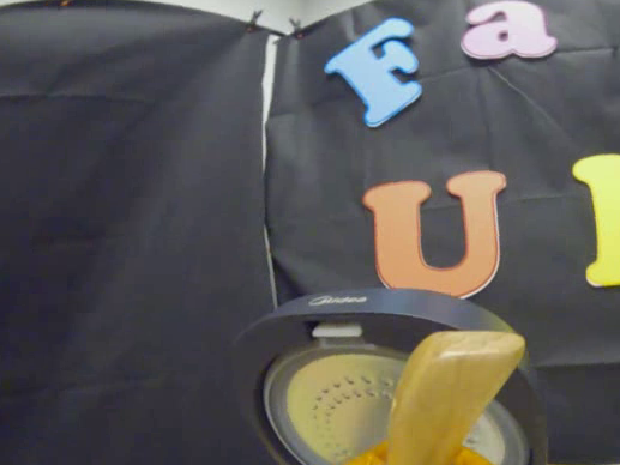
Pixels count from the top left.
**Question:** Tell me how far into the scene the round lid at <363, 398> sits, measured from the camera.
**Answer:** 179 millimetres

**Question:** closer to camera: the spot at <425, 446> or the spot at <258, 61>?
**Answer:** the spot at <425, 446>

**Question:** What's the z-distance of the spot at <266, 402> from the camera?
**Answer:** 214 millimetres

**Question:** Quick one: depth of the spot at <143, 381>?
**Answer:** 680 millimetres

